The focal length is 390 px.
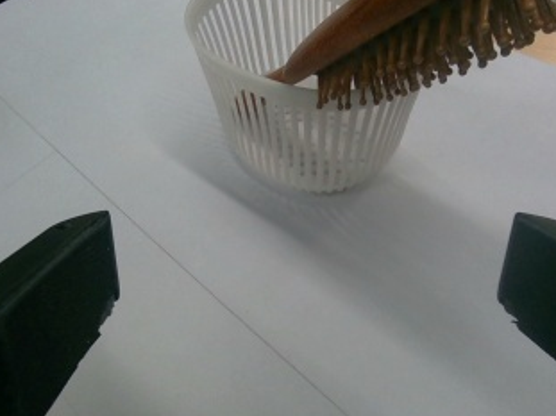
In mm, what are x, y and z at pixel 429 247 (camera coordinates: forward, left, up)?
(234, -91, -24)

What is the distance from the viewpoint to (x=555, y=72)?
0.300 metres

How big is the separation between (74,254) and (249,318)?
0.522 feet

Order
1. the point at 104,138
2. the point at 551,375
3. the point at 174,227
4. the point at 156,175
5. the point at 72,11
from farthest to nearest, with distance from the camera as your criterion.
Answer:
the point at 72,11 > the point at 104,138 > the point at 156,175 > the point at 174,227 > the point at 551,375

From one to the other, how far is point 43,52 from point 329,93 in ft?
1.119

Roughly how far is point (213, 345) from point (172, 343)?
0.077ft

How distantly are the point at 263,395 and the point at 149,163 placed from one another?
0.179 metres

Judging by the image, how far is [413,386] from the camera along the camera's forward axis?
196 mm

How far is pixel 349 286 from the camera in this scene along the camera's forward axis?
225 mm

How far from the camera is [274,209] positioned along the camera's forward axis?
25.6cm

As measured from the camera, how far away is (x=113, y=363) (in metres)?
0.213

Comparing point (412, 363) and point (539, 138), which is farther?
point (539, 138)

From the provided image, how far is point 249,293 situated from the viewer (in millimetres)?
228

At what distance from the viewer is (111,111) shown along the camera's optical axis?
0.319 m

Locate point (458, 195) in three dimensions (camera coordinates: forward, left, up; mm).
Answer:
(251, -116, 8)

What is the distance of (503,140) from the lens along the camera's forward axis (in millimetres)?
271

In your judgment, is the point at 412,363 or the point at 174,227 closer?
the point at 412,363

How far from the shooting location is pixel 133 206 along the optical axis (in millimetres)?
267

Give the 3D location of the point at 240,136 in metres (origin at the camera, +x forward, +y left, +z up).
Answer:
(0.243, 0.024, 0.045)

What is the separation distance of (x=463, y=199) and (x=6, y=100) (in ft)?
1.250

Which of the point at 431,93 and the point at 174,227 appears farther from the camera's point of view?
the point at 431,93

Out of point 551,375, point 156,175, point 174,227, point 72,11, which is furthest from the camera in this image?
point 72,11

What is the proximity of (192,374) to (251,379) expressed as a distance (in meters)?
0.032
